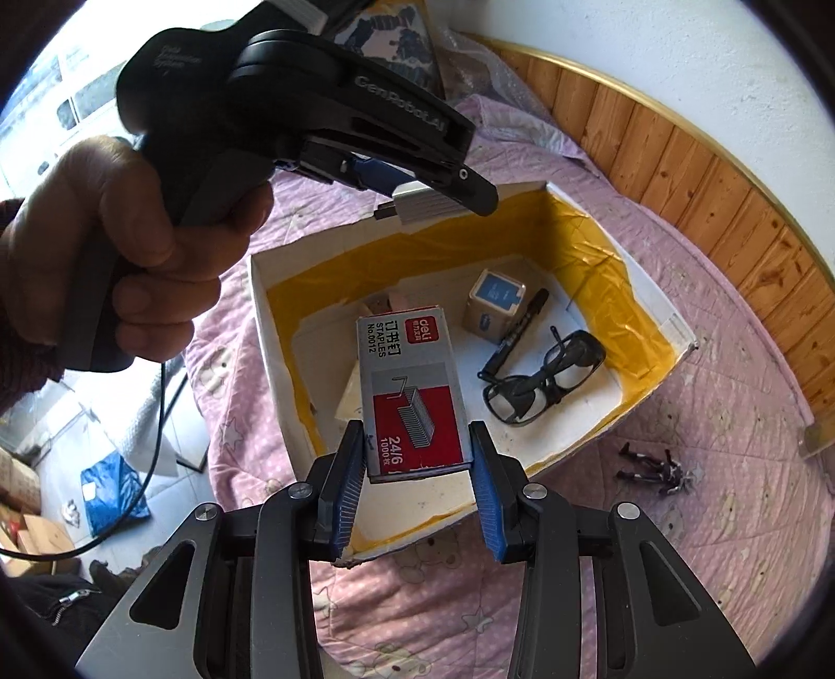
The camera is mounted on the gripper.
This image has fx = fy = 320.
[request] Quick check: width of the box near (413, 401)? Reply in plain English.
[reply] 0.036 meters, roughly.
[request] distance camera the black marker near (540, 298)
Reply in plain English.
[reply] The depth is 0.342 meters.
